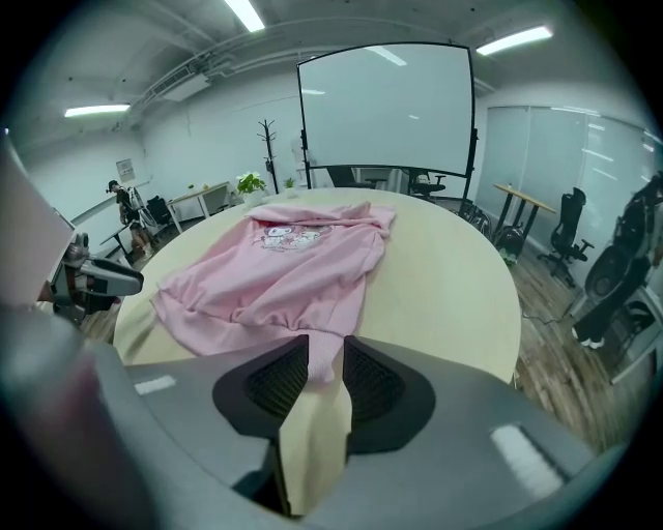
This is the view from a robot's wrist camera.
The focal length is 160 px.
Q: Give me the depth of the spot at (255, 179). I need it in millimetres.
A: 559
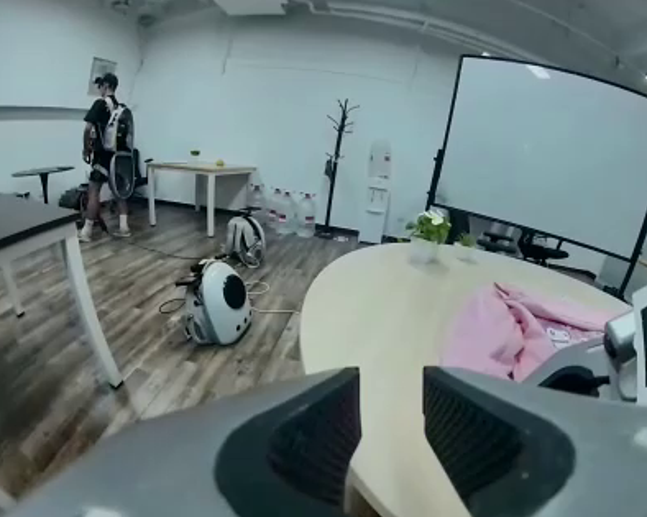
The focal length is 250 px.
Q: Give me the depth of the spot at (399, 54). I need it in millimetres.
A: 2494
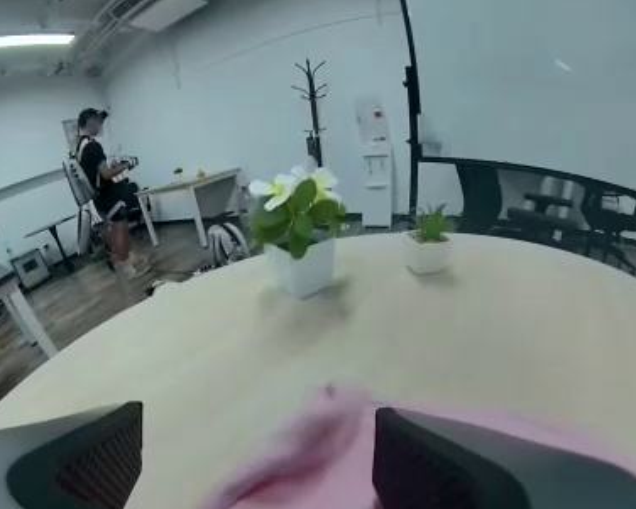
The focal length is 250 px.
Q: Give me the depth of the spot at (315, 114). I need it in millimetres.
A: 2548
